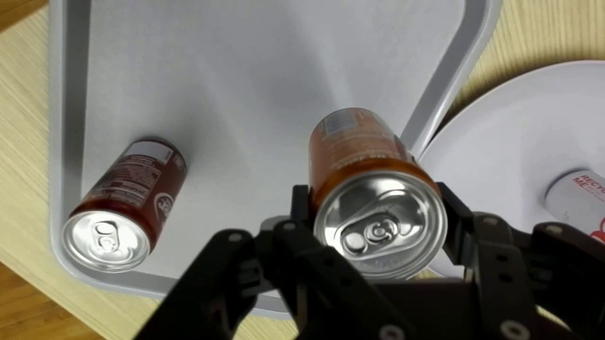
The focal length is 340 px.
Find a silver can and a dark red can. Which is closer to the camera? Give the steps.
Silver can: at (578, 196), depth ≈ 32.3 cm
Dark red can: at (134, 182), depth ≈ 24.3 cm
Depths: 24.3 < 32.3
Answer: dark red can
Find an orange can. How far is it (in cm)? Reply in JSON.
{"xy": [357, 141], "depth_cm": 16.1}
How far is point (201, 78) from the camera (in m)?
0.280
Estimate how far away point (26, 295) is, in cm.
140.4
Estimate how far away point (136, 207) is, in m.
0.228
